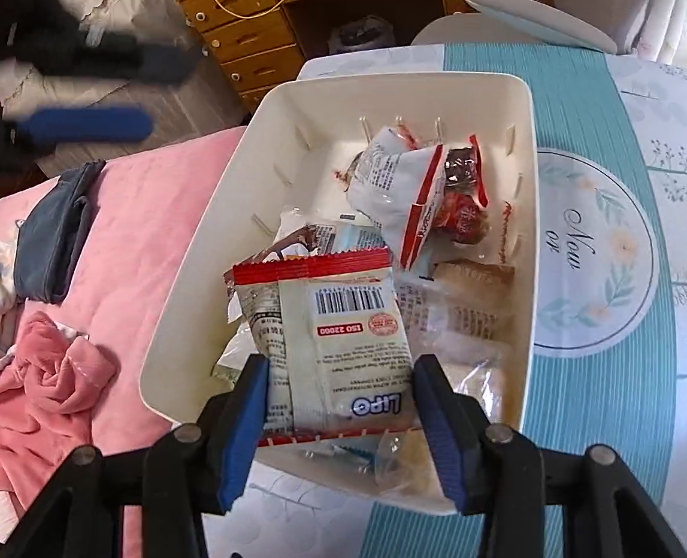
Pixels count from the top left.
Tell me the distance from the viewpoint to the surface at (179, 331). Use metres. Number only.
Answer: 0.266
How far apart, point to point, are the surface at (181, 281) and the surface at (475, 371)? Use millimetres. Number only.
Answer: 217
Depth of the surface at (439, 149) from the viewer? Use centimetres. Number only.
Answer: 24.1
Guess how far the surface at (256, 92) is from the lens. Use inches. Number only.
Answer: 50.9
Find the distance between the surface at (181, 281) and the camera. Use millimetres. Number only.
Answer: 265
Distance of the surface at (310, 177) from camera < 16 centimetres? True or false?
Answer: False.
